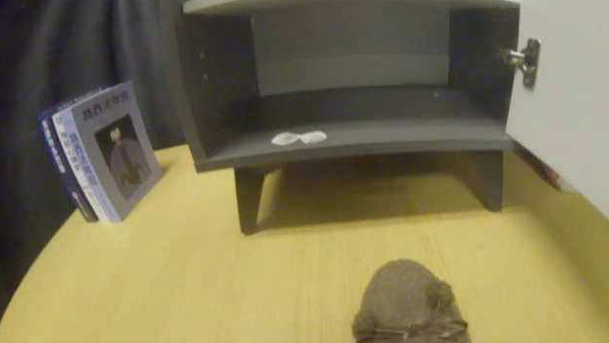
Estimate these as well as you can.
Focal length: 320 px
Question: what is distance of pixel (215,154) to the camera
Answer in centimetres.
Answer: 34.9 cm

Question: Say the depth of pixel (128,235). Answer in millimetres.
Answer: 473 mm

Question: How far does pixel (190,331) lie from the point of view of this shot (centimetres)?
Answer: 27.5 cm

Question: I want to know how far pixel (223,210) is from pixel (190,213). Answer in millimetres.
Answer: 61 mm

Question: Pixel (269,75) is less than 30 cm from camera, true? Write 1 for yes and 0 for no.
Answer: 0

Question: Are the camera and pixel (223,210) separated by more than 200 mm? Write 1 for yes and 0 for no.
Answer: 1

